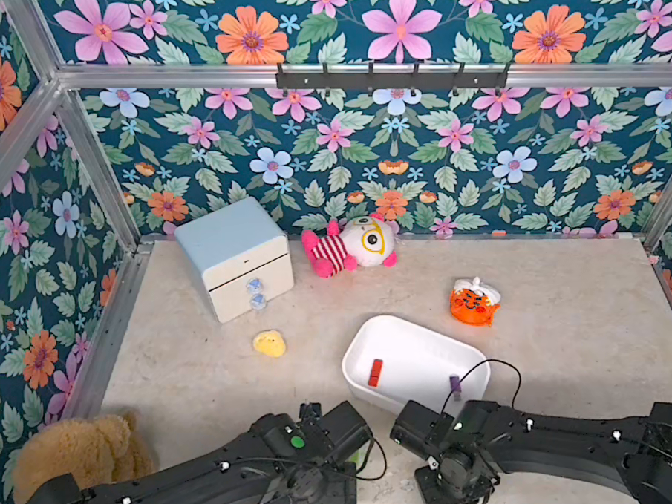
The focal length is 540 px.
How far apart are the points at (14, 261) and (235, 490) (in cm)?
62.3
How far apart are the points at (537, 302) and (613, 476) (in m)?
0.650
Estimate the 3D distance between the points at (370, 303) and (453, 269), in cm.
20.2
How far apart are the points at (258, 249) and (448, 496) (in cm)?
54.1
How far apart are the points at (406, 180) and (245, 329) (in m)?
0.456
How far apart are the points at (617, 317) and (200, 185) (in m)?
0.907
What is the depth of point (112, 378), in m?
1.007
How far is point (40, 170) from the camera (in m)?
0.946
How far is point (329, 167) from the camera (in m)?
1.131
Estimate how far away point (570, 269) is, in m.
1.180
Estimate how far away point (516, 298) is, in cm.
112.6
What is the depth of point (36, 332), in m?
0.943
